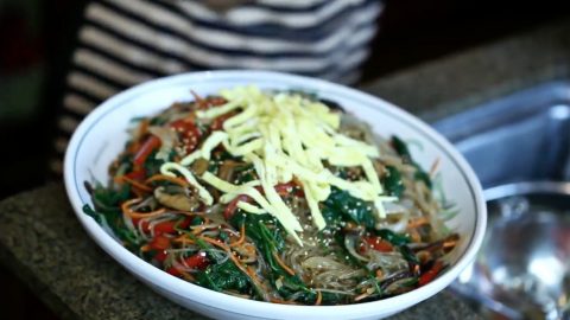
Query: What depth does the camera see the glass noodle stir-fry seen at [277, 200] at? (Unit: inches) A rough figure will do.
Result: 37
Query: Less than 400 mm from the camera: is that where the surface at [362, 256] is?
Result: nope
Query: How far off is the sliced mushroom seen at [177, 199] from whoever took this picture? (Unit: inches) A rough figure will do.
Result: 38
